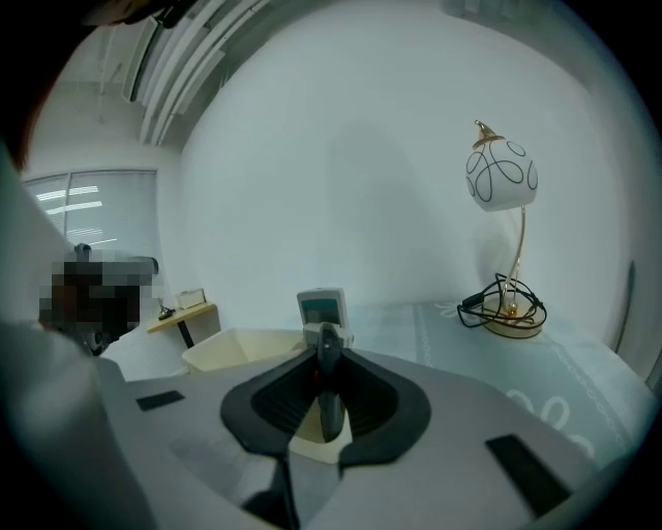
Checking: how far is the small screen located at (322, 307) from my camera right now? 17.2cm
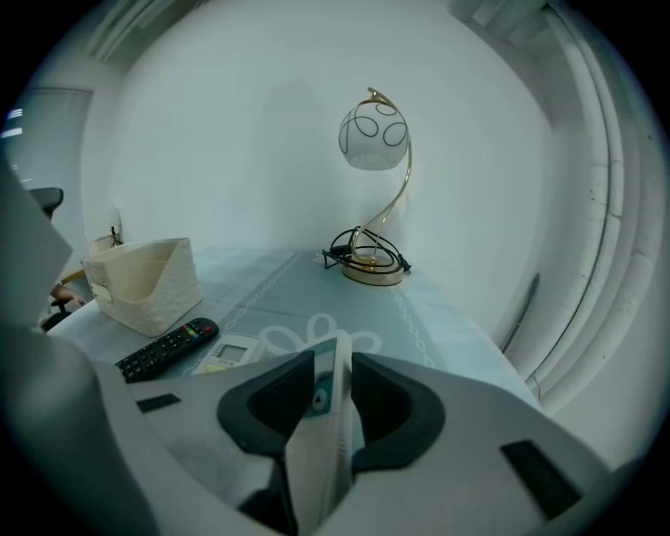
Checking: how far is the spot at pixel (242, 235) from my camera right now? 54.6cm
